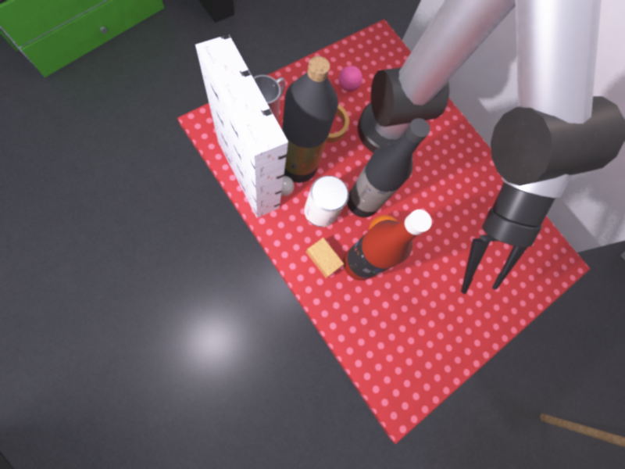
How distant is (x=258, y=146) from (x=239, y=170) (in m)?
0.20

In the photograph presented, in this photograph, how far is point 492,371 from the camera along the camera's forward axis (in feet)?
4.74

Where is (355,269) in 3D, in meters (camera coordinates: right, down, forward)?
(0.084, 0.067, 0.679)

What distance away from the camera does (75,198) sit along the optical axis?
55.13 inches

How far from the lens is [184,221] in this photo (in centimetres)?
143.5

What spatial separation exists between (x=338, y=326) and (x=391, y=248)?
0.823 ft

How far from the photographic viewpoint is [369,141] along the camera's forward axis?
80.1 cm

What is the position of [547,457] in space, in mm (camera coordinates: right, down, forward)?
(923, 877, 1382)

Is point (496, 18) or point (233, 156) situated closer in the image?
point (496, 18)

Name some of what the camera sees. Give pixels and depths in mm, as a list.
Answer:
- box [244, 124]: 492 mm
- bottle [384, 245]: 541 mm
- can [326, 201]: 661 mm

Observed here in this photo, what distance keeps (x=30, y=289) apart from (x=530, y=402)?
198.8 cm

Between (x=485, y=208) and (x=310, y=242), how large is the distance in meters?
0.43

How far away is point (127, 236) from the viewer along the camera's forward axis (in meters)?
1.39

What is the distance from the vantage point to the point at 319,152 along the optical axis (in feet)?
2.22

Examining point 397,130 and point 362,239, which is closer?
point 362,239

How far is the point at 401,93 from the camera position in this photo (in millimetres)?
660

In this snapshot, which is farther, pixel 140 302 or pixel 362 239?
pixel 140 302

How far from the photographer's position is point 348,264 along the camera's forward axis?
2.327ft
